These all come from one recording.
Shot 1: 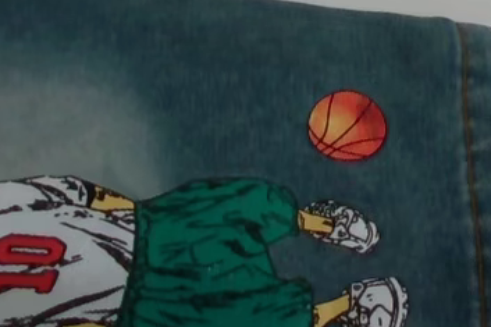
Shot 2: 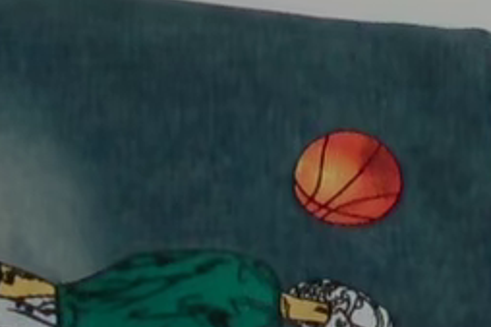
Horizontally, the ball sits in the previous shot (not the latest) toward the right.
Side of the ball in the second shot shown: right.
